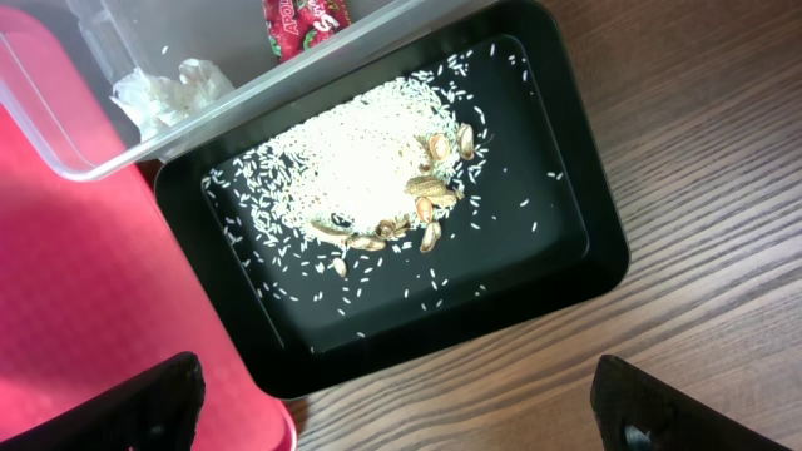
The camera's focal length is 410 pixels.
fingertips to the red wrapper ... left by 60 mm, up by 82 mm and forward by 217 mm
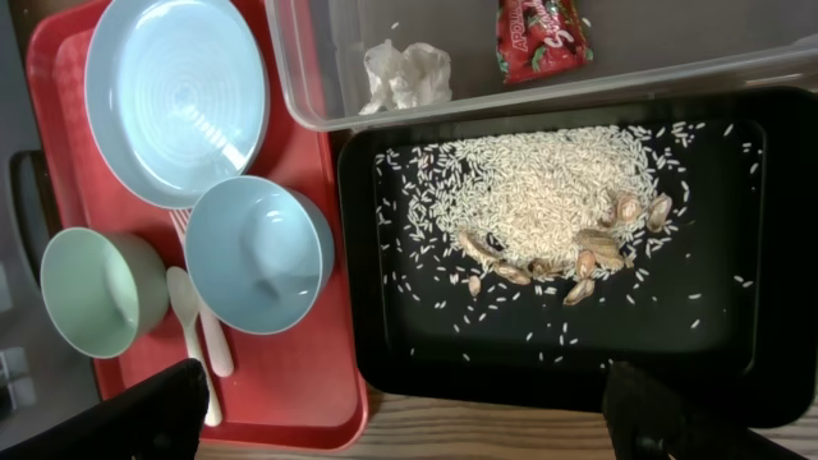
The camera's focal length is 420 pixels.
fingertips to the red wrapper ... right by 85 mm, up by 66 mm and forward by 209 mm
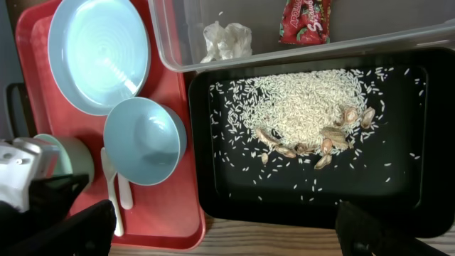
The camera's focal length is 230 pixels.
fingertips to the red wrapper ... right by 89 mm, up by 73 mm and forward by 212 mm
